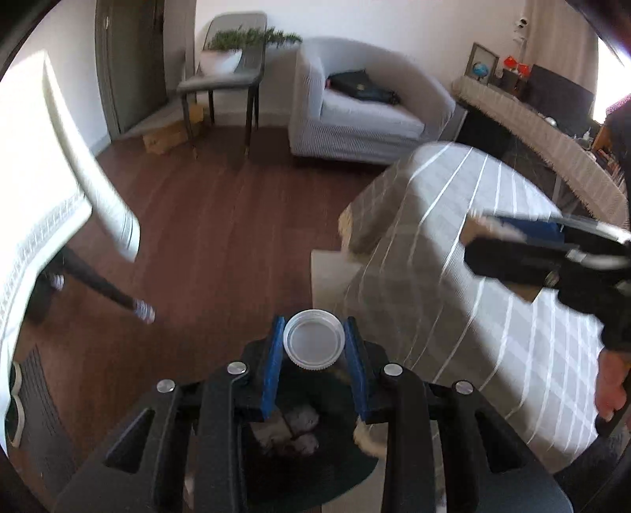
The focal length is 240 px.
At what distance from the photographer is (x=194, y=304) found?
0.653 m

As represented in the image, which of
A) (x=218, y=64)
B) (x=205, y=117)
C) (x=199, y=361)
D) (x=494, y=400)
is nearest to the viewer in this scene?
(x=494, y=400)

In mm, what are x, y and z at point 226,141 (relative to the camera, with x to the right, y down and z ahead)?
(-515, -712, 1251)

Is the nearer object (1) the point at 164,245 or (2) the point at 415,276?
(2) the point at 415,276

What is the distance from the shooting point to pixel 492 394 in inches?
4.10

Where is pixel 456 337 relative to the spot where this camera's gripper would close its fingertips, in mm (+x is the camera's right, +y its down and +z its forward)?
(92, 14, 0)

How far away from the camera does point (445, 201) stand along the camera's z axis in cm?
19.8

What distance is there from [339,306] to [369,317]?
51mm

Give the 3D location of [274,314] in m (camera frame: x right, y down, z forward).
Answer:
(-0.109, 0.151, 0.671)

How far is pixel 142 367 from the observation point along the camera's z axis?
1.662 feet

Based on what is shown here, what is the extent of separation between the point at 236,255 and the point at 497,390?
2.539 feet

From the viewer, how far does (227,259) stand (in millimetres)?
761

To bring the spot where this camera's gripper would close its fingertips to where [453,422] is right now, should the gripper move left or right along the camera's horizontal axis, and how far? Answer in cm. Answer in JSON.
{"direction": "right", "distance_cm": 4.2}

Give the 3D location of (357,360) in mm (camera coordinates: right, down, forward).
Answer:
(17, 38, 86)

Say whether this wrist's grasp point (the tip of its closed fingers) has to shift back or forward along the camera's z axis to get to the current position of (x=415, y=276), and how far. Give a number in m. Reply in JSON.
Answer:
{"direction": "forward", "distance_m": 0.041}

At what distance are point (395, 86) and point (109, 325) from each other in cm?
163.9

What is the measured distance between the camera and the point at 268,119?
138.9 centimetres

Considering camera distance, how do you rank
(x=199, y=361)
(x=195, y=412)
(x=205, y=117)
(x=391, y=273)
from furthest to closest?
(x=205, y=117), (x=199, y=361), (x=391, y=273), (x=195, y=412)

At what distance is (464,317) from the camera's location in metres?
0.128

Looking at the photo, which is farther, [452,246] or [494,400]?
[452,246]

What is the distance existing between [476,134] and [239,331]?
5.570 feet

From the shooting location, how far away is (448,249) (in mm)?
159

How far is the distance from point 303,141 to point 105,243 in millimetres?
957

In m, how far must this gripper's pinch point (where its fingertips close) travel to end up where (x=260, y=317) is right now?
0.562

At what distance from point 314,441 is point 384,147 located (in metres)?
1.106

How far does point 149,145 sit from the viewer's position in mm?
1133

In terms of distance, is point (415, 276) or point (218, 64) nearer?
point (415, 276)
